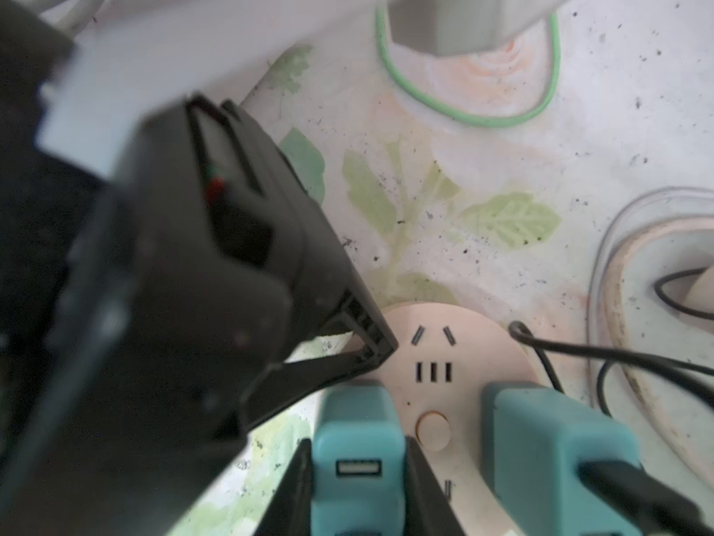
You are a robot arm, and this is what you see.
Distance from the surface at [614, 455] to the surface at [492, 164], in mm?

131 millimetres

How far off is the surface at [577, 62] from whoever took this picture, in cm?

17.1 centimetres

